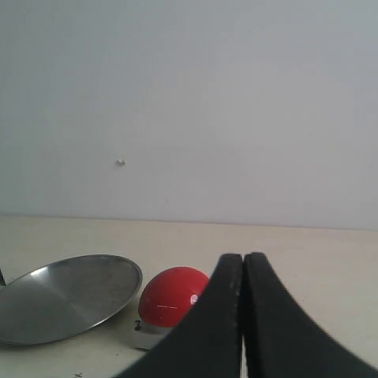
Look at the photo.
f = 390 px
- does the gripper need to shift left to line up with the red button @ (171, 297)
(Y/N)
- Y
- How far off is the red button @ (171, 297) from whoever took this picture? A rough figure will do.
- 442 mm
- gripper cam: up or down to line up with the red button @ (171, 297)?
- down
